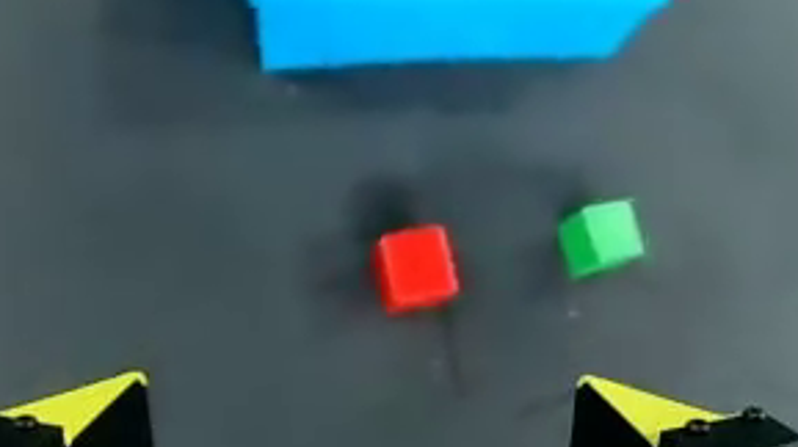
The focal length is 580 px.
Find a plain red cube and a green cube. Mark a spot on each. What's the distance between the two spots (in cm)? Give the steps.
Plain red cube: pixel (412, 260), depth ≈ 25.2 cm
Green cube: pixel (597, 238), depth ≈ 27.0 cm
Difference across the image ≈ 9.4 cm
Depth difference = 27.0 - 25.2 = 1.8 cm
Distance = √(difference across the image² + depth difference²) = √(9.4² + 1.8²) = 9.6 cm
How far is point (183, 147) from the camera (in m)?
0.28
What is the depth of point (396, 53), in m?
0.32
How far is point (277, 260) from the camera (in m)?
0.27
